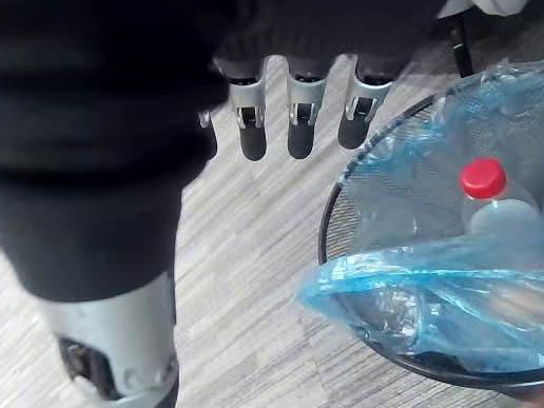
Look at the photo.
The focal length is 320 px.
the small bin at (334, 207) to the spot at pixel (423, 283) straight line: 5.0 inches
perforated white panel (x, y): no perforated white panel visible
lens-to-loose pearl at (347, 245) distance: not visible
